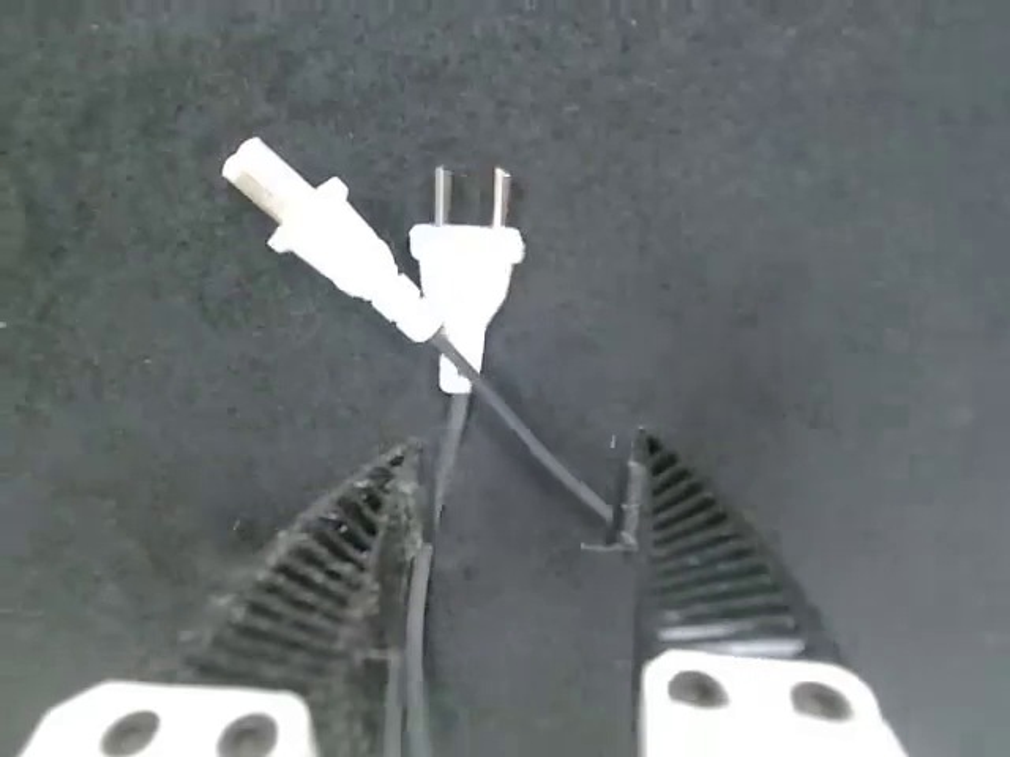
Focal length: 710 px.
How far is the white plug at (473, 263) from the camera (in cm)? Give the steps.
Real size ≈ 2.5 cm
Endpoints: (410, 240), (509, 277)
Size in the image = √((509 - 410)² + (277 - 240)²) = 106 px
Depth = focal length × real size / size in the image = 710 × 2.5 / 106 = 16.7 cm
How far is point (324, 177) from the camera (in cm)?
15.8
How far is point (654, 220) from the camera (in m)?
0.176
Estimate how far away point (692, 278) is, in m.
0.183
